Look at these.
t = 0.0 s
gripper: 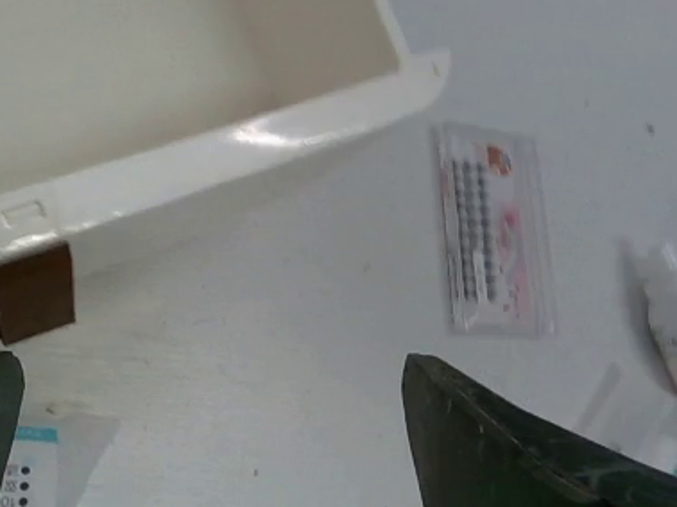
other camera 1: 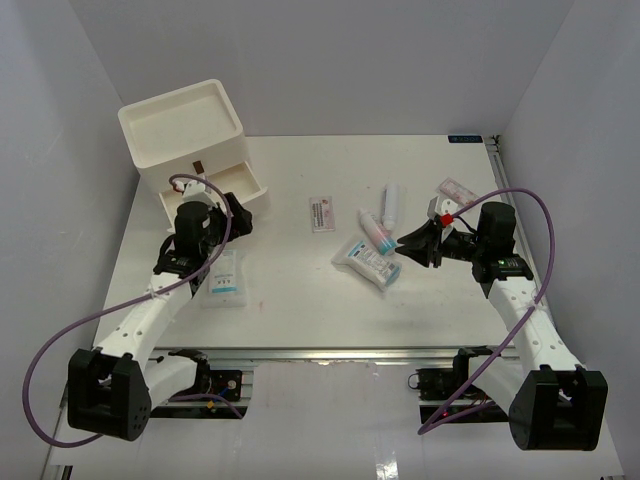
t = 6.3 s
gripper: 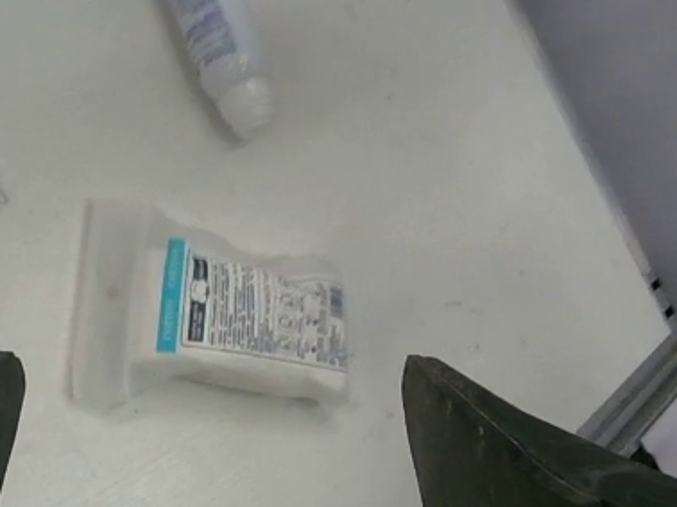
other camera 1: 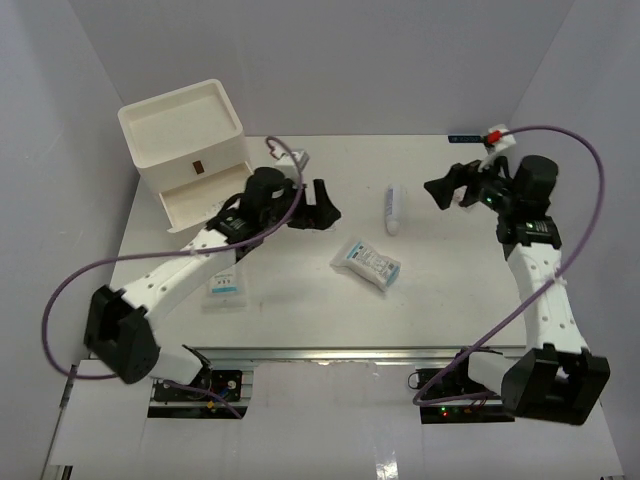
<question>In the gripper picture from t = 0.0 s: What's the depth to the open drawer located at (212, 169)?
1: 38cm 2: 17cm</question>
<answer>2</answer>
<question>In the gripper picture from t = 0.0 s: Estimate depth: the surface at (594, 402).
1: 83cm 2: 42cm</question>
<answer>2</answer>
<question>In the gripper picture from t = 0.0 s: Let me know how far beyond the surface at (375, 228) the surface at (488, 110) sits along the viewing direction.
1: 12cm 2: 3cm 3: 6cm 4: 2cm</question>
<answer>3</answer>
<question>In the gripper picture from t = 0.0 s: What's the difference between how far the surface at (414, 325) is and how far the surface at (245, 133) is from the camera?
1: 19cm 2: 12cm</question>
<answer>1</answer>
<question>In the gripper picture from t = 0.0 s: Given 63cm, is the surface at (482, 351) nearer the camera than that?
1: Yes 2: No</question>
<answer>1</answer>
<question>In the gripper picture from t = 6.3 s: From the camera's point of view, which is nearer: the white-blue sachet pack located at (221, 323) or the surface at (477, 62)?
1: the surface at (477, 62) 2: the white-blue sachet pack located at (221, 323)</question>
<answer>2</answer>
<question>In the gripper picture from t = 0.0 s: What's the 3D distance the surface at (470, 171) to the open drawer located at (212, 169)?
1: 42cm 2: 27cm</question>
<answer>2</answer>
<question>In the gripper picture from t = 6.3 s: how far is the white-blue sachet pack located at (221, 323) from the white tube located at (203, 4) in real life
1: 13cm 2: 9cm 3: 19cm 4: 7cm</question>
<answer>3</answer>
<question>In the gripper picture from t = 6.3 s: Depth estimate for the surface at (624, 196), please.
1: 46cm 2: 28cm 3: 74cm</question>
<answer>3</answer>
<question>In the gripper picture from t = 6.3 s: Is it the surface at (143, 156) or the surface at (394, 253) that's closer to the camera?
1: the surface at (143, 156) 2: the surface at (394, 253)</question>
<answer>1</answer>
